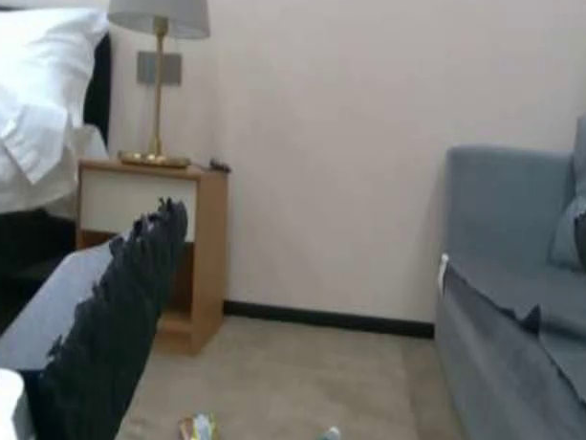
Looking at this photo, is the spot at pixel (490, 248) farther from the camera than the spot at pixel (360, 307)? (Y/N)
N
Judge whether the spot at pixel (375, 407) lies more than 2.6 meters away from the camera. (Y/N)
N
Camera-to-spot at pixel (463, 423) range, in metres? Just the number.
1.12
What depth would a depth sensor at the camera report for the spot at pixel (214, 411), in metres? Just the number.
1.23
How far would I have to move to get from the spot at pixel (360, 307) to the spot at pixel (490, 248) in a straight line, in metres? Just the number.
0.53
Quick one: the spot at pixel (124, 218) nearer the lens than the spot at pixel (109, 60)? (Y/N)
Y
